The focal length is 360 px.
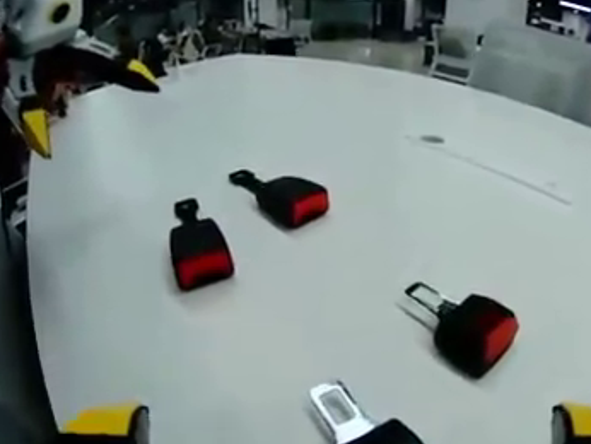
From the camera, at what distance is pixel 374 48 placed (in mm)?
5418

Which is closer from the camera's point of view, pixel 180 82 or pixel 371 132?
pixel 371 132

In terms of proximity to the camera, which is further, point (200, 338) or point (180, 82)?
point (180, 82)

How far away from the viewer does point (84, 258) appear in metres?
0.33

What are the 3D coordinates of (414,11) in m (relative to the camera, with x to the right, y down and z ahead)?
(1.955, -3.770, 5.304)

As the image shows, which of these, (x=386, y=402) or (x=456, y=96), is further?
(x=456, y=96)

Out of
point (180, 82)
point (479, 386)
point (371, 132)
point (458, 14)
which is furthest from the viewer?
point (458, 14)

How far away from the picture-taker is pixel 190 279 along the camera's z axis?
0.28 meters

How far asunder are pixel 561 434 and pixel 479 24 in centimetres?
572.1

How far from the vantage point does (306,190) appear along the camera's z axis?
35.5 cm

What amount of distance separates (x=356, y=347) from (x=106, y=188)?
0.42m

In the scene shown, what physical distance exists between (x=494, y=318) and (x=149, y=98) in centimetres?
110.6

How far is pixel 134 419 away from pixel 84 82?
360mm

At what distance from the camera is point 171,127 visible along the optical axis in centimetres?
69.4

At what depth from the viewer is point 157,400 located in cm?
19.9

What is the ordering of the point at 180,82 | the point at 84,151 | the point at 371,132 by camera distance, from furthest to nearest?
the point at 180,82
the point at 84,151
the point at 371,132

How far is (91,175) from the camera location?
1.731 ft

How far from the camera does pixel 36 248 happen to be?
35.6 cm

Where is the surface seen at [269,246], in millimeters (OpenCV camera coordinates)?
(-24, 23, 330)

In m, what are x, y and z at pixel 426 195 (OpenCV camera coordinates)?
(0.150, -0.032, 0.397)

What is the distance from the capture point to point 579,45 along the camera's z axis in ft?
2.42

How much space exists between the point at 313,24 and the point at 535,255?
6742mm

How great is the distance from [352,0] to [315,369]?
690.7 cm
